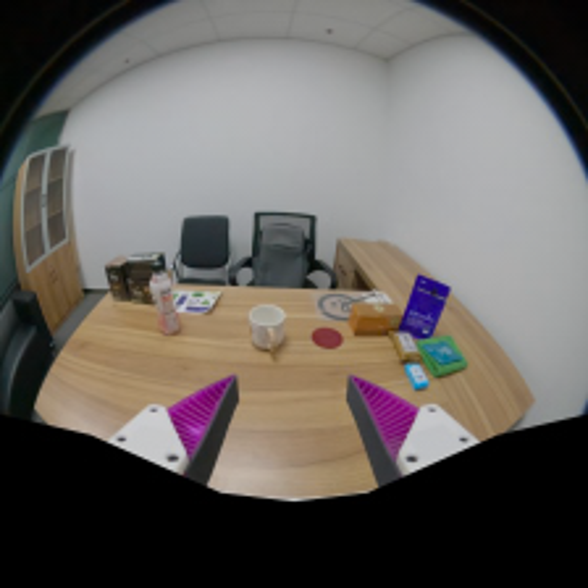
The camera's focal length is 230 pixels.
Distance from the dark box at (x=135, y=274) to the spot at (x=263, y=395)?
Around 22.5 inches.
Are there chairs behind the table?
Yes, there are
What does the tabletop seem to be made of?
Wood or wood laminate
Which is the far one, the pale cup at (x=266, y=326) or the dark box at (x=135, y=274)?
The dark box.
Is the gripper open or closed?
Open
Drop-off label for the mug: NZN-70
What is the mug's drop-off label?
NZN-70
